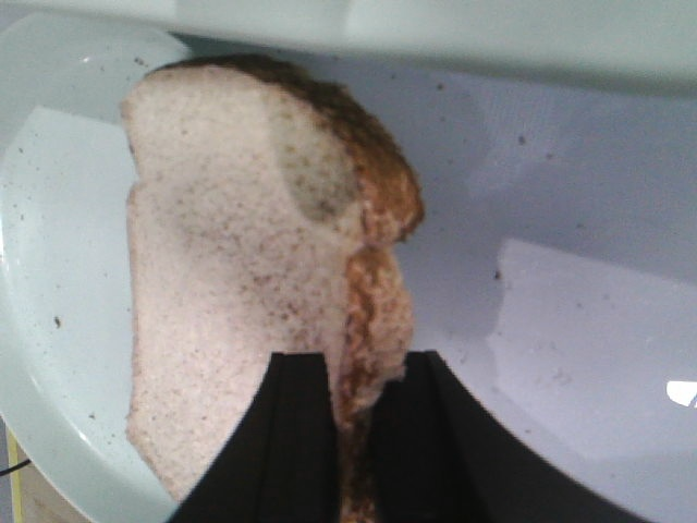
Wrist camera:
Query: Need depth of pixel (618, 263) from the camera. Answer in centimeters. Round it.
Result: 13 cm.
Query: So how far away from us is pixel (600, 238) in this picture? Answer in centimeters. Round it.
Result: 13 cm.
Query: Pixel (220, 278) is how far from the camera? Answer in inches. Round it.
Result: 5 in.
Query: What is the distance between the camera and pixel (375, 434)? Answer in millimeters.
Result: 91 mm.
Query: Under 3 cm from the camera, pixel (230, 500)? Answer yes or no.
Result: No.
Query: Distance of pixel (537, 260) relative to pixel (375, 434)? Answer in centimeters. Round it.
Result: 7 cm.
